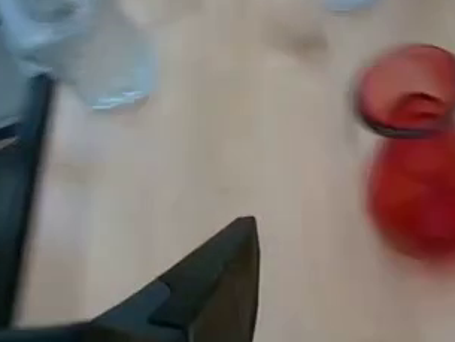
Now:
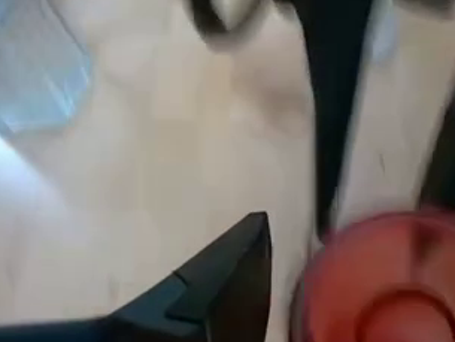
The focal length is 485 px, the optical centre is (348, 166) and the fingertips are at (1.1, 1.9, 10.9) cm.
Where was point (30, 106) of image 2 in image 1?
[118, 87]
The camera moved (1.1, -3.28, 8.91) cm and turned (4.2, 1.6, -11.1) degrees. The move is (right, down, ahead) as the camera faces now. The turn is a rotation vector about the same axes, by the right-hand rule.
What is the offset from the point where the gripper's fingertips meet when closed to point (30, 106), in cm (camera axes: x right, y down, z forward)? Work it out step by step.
Match in image 1: (118, 87)
Lens distortion: small
With the camera's turn undone = (118, 87) rotated by (-4.2, -1.6, 11.1) degrees = (120, 78)
Parallax in x = 120 - 30 = 90 px
Pixels from centre = 120 - 348 = -228 px
Depth = (focal length · move right - pixels from centre · move ahead) / parallax = (485 · 1.1 - (-228) · 8.91) / 90 = (533.5 - (-2031.48)) / 90 = 2564.98 / 90 = 28.5 cm
Right of the camera ≈ -18.9 cm
Down from the camera ≈ -3.5 cm
From the fingertips = (right, down, depth) - fingertips = (-18.9, -3.5, 28.5) - (1.1, 1.9, 10.9) = (-20.0, -5.4, 17.6) cm
Would the fingertips close on that exact spot? no
